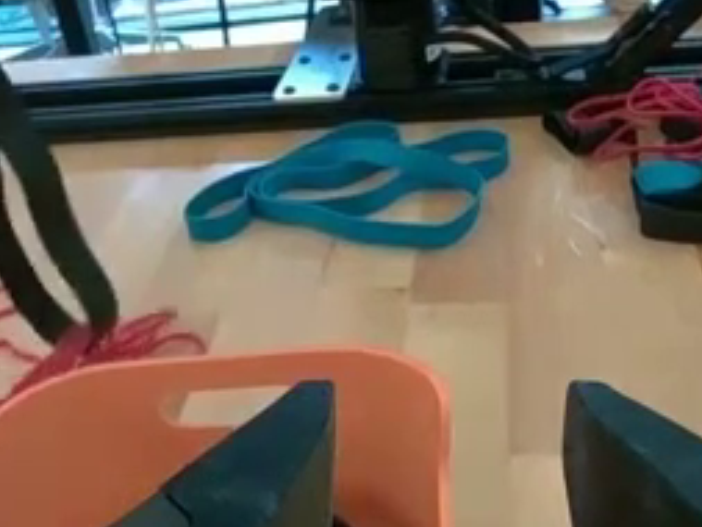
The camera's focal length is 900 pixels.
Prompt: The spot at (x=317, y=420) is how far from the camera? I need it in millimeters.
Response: 92 mm

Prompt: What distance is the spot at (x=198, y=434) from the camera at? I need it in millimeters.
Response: 303 mm

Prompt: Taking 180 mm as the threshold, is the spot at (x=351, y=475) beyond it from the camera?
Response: yes

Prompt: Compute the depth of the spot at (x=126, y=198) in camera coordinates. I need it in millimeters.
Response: 564 mm

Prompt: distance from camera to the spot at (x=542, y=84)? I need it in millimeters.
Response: 578 mm

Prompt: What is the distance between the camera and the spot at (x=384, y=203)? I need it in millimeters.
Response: 511 mm

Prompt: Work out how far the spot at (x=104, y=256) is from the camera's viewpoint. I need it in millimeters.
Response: 508 mm

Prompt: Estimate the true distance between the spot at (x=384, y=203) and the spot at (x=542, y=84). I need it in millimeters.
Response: 149 mm

